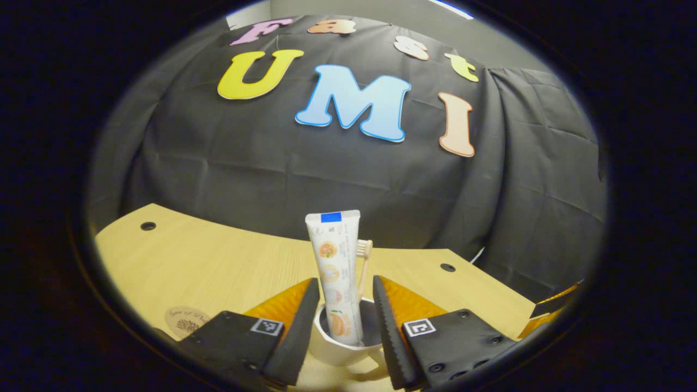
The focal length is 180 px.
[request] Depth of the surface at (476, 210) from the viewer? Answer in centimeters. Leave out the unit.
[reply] 78.0
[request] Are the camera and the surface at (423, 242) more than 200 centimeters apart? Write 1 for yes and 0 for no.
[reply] 0
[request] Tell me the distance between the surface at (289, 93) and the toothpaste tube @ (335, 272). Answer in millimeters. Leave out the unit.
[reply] 707
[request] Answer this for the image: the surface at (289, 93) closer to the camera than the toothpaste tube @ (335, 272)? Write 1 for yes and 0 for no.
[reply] 0
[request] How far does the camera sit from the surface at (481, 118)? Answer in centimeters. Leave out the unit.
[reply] 67.9
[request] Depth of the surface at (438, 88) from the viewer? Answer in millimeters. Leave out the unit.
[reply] 618
